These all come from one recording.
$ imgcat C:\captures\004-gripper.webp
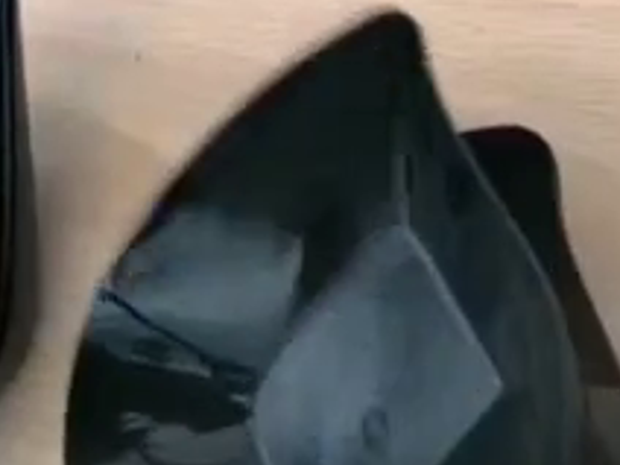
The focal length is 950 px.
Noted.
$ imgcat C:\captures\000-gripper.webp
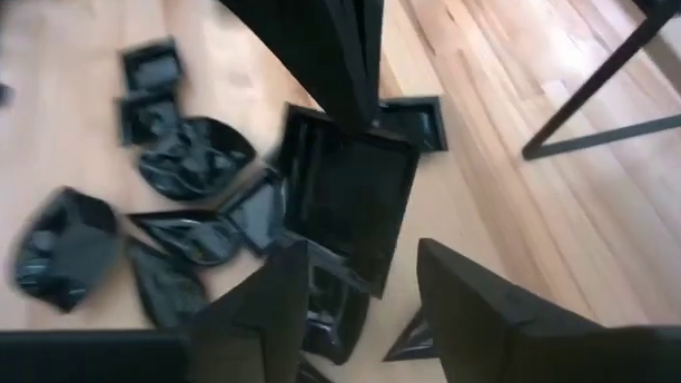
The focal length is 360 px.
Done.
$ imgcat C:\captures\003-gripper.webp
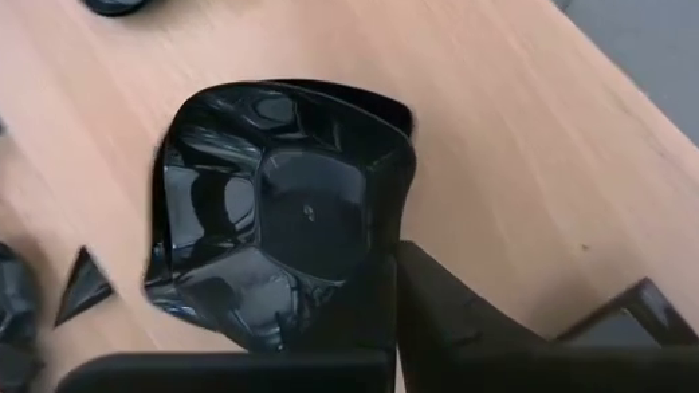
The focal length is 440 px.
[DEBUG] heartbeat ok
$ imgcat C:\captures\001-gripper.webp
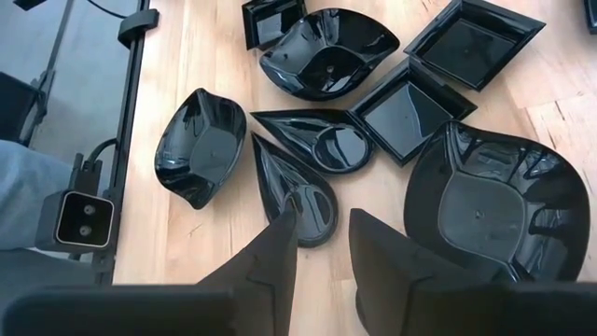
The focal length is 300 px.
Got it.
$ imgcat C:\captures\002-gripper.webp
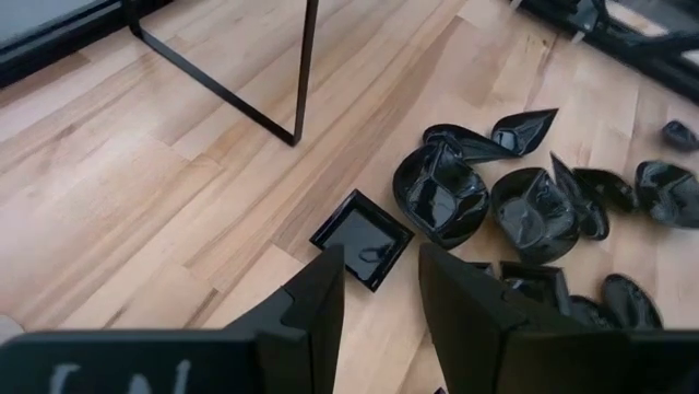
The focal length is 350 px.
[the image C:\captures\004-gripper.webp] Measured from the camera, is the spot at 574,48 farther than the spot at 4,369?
No
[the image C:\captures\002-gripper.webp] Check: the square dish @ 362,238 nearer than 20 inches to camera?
Yes
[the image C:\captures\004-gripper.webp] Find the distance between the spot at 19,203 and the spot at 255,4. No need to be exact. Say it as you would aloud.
Two inches
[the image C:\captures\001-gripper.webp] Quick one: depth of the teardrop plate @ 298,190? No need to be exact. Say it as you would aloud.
Nine inches
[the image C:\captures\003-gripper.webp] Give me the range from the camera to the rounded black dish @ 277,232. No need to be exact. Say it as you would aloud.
Five inches
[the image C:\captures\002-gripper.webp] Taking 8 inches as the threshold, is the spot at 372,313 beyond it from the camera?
Yes
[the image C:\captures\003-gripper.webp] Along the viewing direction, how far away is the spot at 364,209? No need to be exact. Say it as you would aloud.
Five inches
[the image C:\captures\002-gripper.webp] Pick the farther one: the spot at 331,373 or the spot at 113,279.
The spot at 113,279
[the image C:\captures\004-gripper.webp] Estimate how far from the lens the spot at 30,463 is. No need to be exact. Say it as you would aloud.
Eight inches
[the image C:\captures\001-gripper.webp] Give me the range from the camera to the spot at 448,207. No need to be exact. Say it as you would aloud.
Seven inches
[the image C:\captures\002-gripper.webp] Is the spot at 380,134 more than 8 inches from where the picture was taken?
Yes
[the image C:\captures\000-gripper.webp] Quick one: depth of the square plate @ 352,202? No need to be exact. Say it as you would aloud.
Five inches
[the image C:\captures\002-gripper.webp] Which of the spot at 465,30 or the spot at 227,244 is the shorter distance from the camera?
The spot at 227,244
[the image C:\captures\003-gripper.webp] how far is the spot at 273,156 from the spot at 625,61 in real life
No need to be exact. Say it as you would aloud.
Forty-four inches
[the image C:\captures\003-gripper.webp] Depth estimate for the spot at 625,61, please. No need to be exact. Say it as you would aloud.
Thirty-nine inches
